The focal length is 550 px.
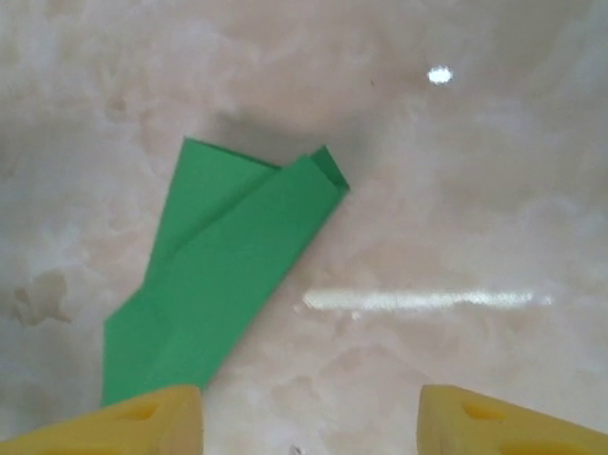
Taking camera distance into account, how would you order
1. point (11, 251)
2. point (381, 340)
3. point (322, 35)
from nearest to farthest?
point (381, 340), point (322, 35), point (11, 251)

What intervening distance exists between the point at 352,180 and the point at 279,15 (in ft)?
0.27

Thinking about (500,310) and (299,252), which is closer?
(500,310)

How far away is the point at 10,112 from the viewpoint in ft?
1.01

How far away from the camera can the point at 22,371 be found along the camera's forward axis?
0.29 metres

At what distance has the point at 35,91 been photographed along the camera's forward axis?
300mm

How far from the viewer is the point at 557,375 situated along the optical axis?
0.18 meters

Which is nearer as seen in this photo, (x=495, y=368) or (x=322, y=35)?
(x=495, y=368)

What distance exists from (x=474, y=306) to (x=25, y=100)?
26.2cm

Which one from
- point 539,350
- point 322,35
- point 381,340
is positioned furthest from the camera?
point 322,35

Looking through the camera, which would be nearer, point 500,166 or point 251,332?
point 500,166

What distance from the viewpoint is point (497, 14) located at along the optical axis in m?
0.20

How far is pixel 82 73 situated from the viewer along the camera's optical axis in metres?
0.28

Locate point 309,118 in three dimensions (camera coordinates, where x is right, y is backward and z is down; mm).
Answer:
(2, -225, -46)

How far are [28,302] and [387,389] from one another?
19.7 centimetres

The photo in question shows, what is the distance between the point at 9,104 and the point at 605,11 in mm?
301

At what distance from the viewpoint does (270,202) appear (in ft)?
0.65

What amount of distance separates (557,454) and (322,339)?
0.15 metres

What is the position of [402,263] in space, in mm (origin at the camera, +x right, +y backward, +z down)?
(37, -204, 13)

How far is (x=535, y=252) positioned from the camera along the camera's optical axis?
7.25 inches

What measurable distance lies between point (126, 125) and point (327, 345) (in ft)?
0.48

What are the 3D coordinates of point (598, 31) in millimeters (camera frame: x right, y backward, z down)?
(100, -180, -67)

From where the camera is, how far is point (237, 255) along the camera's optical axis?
20.4 centimetres
